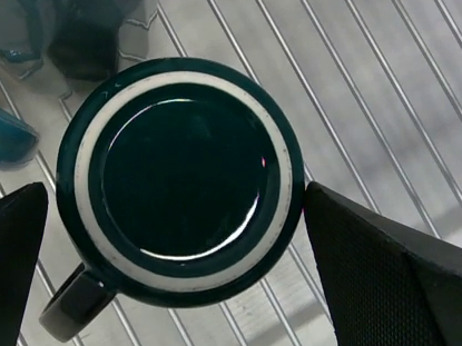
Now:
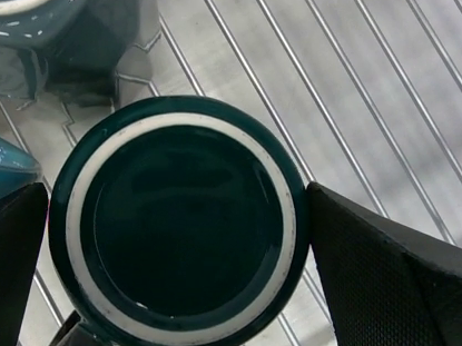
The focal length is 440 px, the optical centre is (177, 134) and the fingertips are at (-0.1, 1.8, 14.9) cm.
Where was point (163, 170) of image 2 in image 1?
[167, 125]
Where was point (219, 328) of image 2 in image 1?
[219, 276]
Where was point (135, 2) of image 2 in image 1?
out of view
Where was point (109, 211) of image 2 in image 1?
[116, 165]
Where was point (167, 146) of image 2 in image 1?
[171, 103]
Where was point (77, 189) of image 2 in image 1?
[86, 139]
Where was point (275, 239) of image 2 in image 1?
[273, 193]
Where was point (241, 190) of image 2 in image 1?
[240, 147]
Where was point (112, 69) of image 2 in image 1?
[116, 33]
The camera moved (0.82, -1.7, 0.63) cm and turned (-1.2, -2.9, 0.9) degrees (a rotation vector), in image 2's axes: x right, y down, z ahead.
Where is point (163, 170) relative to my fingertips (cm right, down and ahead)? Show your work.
Match in image 1: (167, 125)
Lens distortion: small
Without the rotation = (167, 125) rotated by (1.2, 2.9, -0.9) degrees = (189, 116)
Parallax in y = 116 - 170 = -54 px
Pixels from centre = 116 - 134 = -18 px
Depth = (focal length * move down - pixels from centre * move ahead) / parallax = (440 * (-1.7) - (-18) * 0.63) / (-54) = (-748 - (-11.34)) / (-54) = -736.66 / (-54) = 13.6 cm
Right of the camera = (x - centre x) * depth / focal length = (163 - 177) * 13.6 / 440 = -0.4 cm
Down from the camera = (y - centre y) * depth / focal length = (170 - 134) * 13.6 / 440 = 1.1 cm
From the fingertips = (right, down, depth) - fingertips = (-0.4, 1.1, 13.6) - (-0.1, 1.8, 14.9) = (-0.3, -0.7, -1.3) cm
Between the fingers? maybe
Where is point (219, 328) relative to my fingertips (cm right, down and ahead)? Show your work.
Match in image 1: (219, 276)
Lens distortion: small
Without the rotation = (219, 276) rotated by (1.2, 2.9, -0.9) degrees = (243, 266)
Parallax in y = 266 - 328 = -62 px
Pixels from centre = 266 - 134 = 132 px
Depth = (focal length * move down - pixels from centre * move ahead) / parallax = (440 * (-1.7) - 132 * 0.63) / (-62) = (-748 - 83.16) / (-62) = -831.16 / (-62) = 13.4 cm
Right of the camera = (x - centre x) * depth / focal length = (219 - 177) * 13.4 / 440 = 1.3 cm
Down from the camera = (y - centre y) * depth / focal length = (328 - 134) * 13.4 / 440 = 5.9 cm
From the fingertips = (right, down, depth) - fingertips = (1.3, 5.9, 13.4) - (-0.1, 1.8, 14.9) = (1.4, 4.1, -1.5) cm
Between the fingers? maybe
